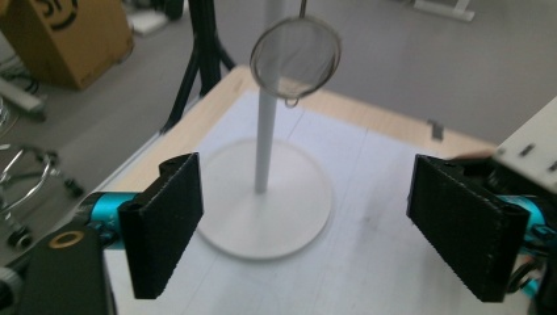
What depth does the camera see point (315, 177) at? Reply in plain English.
The depth is 0.44 m.
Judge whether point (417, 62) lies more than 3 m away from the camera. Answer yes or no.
no
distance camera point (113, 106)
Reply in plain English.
The camera is 1.44 m from point (113, 106).
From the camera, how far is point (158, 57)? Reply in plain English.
Roughly 1.76 m.
